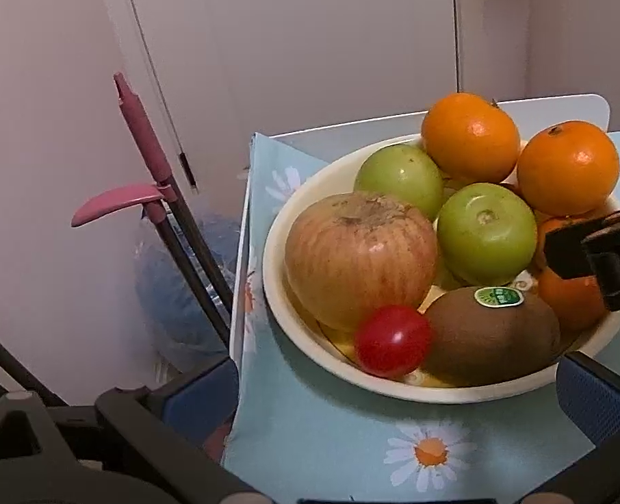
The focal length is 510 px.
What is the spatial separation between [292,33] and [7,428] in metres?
1.185

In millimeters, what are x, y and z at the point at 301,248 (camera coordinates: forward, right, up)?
(228, -4, 2)

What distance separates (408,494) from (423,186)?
0.158m

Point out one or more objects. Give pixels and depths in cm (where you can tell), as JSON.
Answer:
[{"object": "bowl", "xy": [301, 318], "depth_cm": 24.8}, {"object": "blue bag", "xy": [178, 276]}]

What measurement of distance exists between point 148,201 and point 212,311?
0.601ft

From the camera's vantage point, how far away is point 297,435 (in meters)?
0.225

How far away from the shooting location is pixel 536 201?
24.8cm

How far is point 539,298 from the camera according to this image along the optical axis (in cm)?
21.1

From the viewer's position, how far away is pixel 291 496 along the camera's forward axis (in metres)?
0.204

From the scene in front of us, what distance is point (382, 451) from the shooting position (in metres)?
0.216

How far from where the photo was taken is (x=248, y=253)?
0.273 m

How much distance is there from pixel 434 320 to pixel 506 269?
0.052 metres

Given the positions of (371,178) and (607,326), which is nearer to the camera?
(607,326)

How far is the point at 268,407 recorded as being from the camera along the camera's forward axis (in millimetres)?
230

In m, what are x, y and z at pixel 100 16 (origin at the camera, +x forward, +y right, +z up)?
(1.030, -0.509, 0.532)

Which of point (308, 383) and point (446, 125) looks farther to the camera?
point (446, 125)

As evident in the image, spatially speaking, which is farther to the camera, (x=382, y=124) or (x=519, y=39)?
(x=519, y=39)

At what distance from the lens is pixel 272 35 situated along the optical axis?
1136 mm
